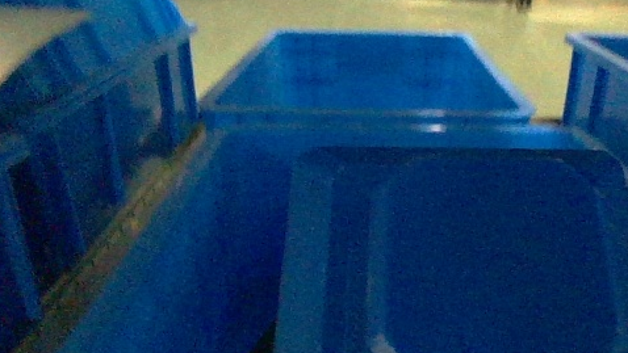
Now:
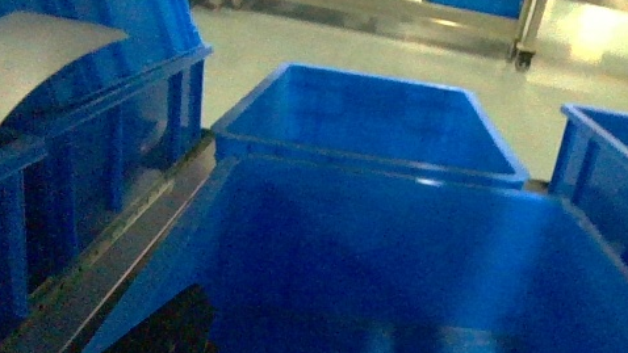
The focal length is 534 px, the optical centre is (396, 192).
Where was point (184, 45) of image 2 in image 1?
[166, 26]
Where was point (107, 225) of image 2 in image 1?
[113, 217]
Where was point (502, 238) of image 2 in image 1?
hidden
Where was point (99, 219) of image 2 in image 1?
[103, 213]
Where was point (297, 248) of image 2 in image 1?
hidden
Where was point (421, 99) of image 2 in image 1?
[417, 49]
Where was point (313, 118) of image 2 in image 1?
[309, 85]
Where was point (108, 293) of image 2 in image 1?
hidden
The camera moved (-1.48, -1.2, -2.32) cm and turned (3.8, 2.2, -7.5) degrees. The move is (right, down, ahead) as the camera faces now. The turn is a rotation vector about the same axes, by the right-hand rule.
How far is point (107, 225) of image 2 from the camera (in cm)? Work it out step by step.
Match in image 1: (113, 217)
Lens distortion: small
Corrected for the turn = (113, 217) rotated by (-3.8, -2.2, 7.5) degrees = (82, 214)
Shift in x = 82 - 107 = -25 px
Pixels from centre = 82 - 396 = -314 px
Depth = (focal length * move right - pixels from centre * move ahead) / shift = (534 * (-1.48) - (-314) * (-2.32)) / (-25) = (-790.32 - 728.48) / (-25) = -1518.8 / (-25) = 60.8 cm
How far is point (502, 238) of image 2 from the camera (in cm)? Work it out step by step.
Match in image 1: hidden, so can't triangulate
Estimated depth ~ 51.1 cm
